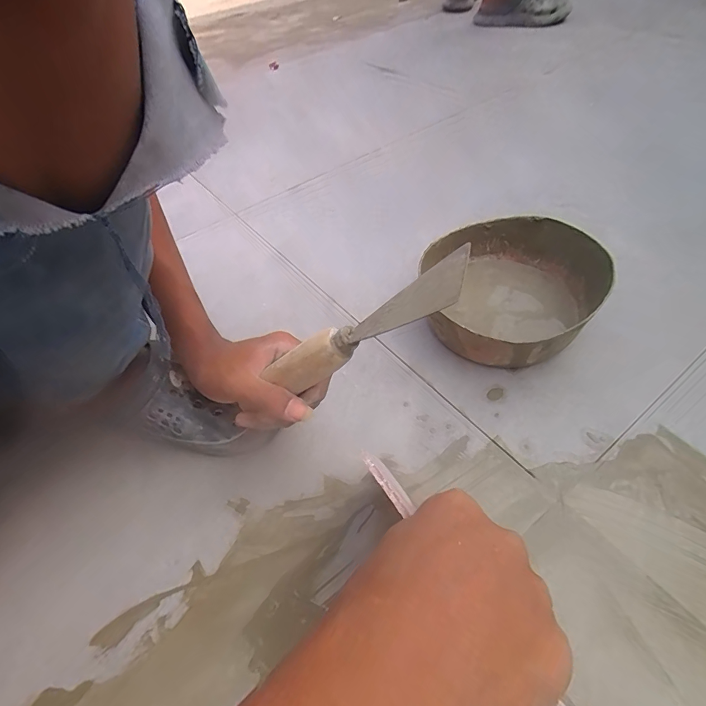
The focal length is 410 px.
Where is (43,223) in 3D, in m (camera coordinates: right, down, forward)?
(-0.125, -0.052, 0.163)

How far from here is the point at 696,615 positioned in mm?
285

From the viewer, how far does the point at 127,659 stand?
0.294 m

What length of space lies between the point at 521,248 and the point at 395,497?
39.5cm

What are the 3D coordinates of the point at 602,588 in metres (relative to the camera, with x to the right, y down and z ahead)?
(0.183, 0.173, 0.298)

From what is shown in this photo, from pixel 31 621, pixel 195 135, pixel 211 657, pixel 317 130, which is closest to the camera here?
pixel 195 135

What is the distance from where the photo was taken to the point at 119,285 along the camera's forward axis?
0.783 ft

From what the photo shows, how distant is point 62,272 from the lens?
0.679 ft

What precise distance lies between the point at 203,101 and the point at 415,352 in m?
0.302

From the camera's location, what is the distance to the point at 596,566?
0.308 m

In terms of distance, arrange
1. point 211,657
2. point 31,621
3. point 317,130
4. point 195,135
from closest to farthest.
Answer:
1. point 195,135
2. point 211,657
3. point 31,621
4. point 317,130

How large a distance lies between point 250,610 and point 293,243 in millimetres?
453

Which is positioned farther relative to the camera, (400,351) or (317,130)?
(317,130)

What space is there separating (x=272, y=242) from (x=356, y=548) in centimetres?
43.2

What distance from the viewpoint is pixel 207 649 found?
290mm

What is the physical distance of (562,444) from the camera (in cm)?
36.8

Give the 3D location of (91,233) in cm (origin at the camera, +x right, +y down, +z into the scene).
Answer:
(-12.8, -5.8, 19.9)

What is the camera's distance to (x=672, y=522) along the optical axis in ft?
1.057

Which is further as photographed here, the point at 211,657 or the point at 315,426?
the point at 315,426

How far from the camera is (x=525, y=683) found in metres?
0.140

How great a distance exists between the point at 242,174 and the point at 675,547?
2.511 feet

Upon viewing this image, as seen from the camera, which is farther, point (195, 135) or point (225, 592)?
point (225, 592)

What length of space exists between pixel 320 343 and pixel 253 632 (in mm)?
214
